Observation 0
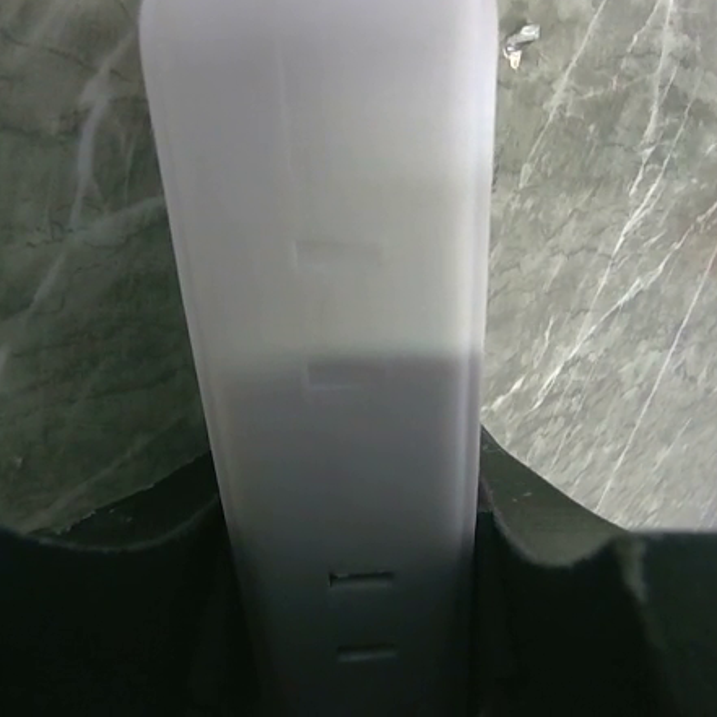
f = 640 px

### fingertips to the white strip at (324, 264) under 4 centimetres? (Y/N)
N

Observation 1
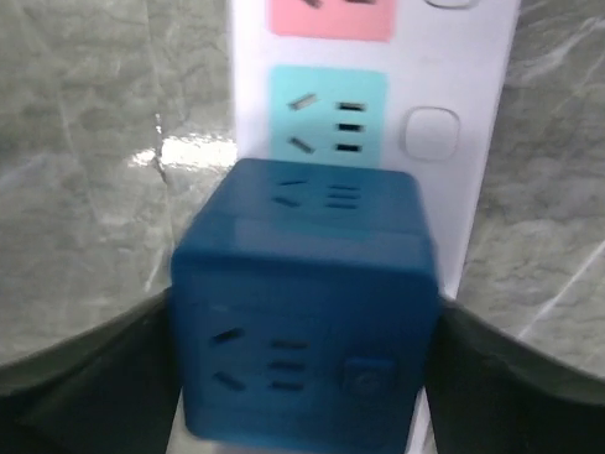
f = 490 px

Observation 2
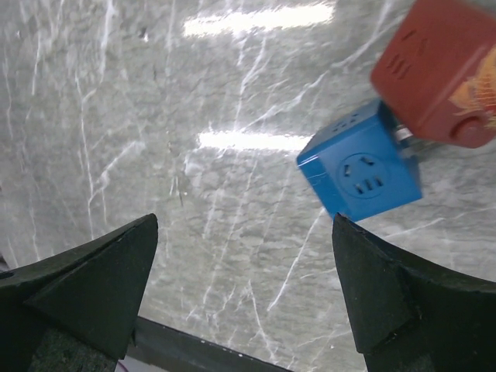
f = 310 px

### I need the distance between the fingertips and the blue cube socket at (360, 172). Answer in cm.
approx 8.4 centimetres

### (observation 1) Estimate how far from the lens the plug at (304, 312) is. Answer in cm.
Maybe 10.6 centimetres.

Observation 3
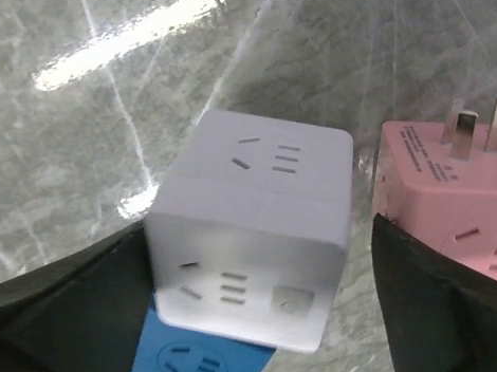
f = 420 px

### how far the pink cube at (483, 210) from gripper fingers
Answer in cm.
About 7.3 centimetres straight-line.

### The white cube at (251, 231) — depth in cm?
Estimated at 11.5 centimetres.

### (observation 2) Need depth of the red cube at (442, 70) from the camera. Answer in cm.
Estimated at 13.8 centimetres.

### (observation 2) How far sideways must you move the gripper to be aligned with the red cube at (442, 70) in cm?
I'd say 9.1 centimetres right.

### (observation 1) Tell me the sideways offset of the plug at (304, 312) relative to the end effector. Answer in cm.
Around 0.2 centimetres right.

